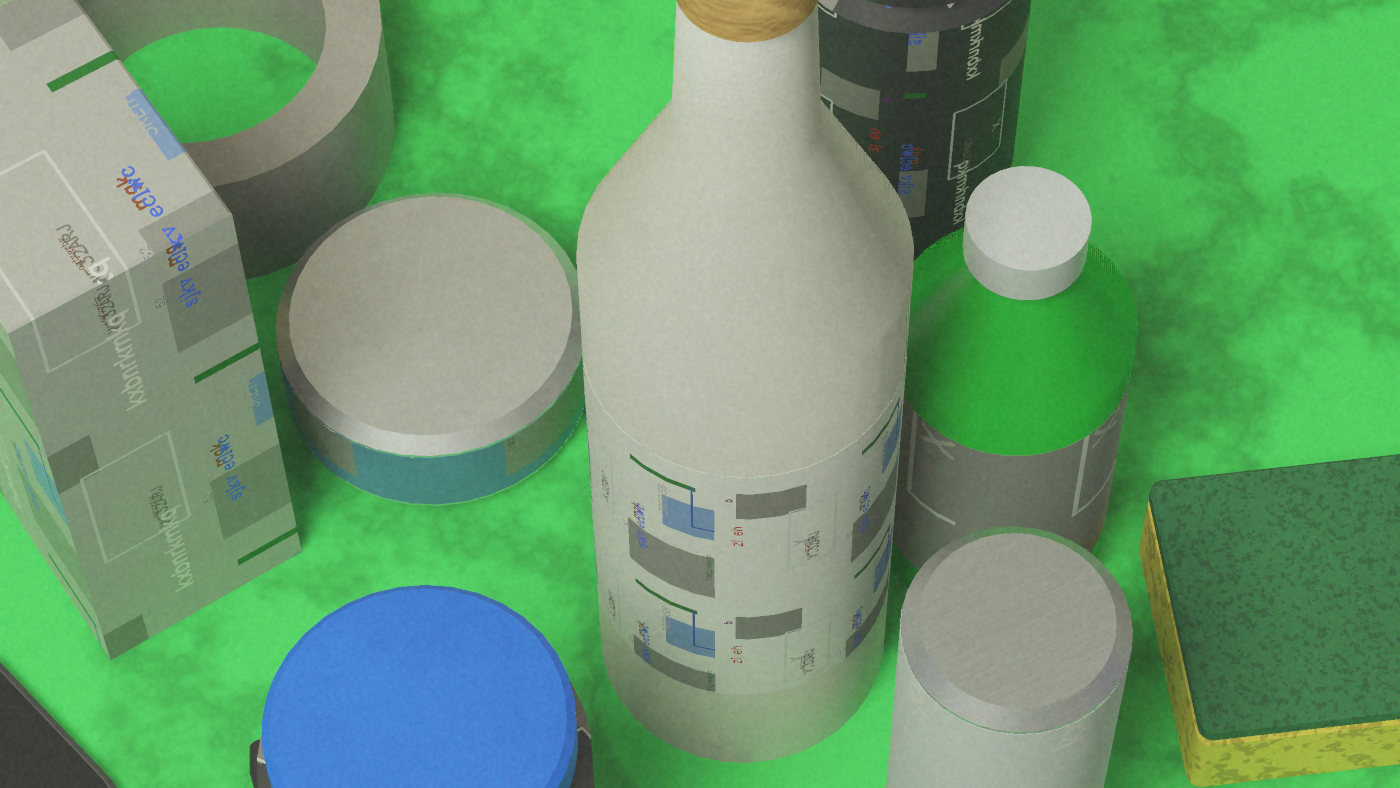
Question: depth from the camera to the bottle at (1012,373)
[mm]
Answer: Roughly 889 mm

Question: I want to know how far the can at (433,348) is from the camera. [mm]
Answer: Roughly 989 mm

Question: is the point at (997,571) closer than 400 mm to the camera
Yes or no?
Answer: No

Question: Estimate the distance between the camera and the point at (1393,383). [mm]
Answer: Roughly 1022 mm

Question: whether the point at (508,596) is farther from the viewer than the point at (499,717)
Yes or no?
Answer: Yes

